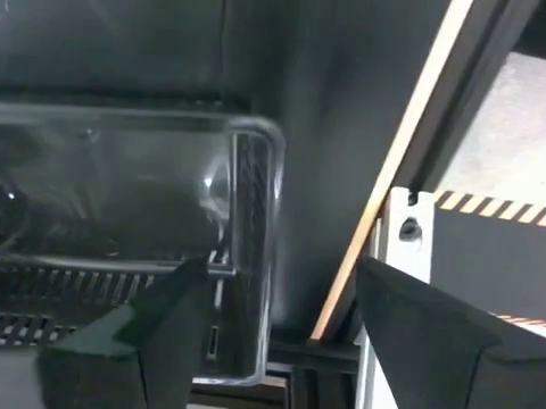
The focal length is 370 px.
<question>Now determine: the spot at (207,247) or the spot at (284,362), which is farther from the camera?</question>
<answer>spot at (284,362)</answer>
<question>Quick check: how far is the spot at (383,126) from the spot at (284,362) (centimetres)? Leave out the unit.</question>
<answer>15.3</answer>
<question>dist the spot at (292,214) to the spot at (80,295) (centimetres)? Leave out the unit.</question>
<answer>12.0</answer>
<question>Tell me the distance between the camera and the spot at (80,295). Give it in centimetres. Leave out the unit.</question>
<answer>18.7</answer>
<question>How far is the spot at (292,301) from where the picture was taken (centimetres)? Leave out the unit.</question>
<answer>21.2</answer>
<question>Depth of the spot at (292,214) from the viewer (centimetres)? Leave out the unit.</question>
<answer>17.6</answer>
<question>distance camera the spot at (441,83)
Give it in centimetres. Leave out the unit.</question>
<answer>14.2</answer>
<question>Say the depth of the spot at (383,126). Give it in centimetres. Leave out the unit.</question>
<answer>15.2</answer>
